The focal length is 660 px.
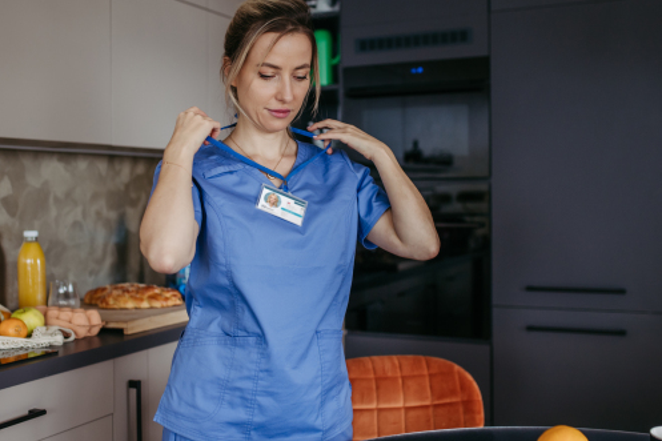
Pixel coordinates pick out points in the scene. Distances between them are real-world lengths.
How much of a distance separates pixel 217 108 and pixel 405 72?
76cm

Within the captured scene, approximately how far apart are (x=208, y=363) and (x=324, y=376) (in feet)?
0.67

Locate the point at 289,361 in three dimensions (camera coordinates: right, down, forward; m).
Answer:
(-0.07, 0.24, 1.14)

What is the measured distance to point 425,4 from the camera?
2.63 meters

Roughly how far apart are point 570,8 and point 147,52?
1531 mm

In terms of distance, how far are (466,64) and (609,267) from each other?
920 mm

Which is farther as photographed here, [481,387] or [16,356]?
[481,387]

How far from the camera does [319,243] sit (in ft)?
3.93

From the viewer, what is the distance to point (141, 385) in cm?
190

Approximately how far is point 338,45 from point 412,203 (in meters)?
1.74

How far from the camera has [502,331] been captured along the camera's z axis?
8.37 ft

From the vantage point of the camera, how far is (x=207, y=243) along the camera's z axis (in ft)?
3.82

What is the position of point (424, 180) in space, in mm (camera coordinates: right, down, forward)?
(368, -158, 2625)

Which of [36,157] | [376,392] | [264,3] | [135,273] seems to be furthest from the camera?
[135,273]

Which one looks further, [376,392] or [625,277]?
[625,277]

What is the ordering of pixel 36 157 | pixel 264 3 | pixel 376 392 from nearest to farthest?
1. pixel 264 3
2. pixel 376 392
3. pixel 36 157

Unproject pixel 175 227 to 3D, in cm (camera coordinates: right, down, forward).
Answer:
(-26, 1, 109)

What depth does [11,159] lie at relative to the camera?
2.13 m

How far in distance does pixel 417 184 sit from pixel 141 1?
48.5 inches

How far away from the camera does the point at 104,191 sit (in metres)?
2.49

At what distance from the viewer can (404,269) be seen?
8.96 ft

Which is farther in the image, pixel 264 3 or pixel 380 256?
pixel 380 256

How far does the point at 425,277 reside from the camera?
106 inches
